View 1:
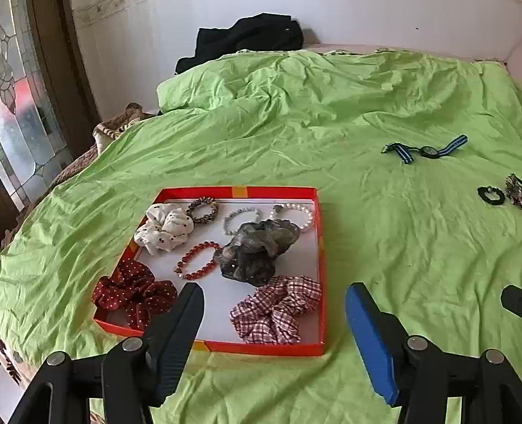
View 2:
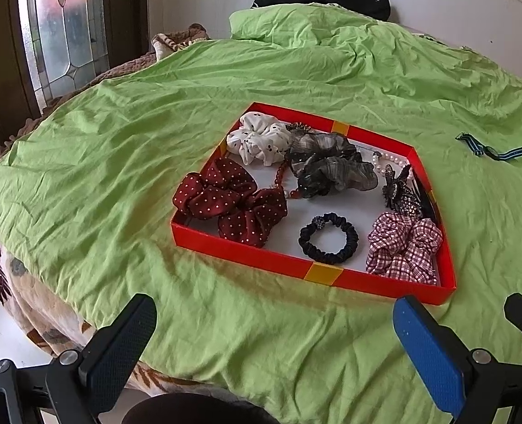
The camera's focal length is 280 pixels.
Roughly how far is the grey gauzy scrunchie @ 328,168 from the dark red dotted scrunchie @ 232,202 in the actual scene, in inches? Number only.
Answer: 3.7
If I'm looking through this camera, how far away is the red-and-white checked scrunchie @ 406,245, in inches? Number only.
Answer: 9.5
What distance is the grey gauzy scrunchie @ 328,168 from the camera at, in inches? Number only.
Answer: 10.0
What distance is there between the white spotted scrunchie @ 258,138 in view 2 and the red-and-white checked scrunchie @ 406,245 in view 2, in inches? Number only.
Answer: 7.5
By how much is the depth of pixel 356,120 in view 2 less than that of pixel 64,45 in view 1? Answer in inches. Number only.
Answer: 14.0
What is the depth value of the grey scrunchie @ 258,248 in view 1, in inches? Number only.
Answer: 11.1
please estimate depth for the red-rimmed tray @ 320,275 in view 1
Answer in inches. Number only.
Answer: 12.2
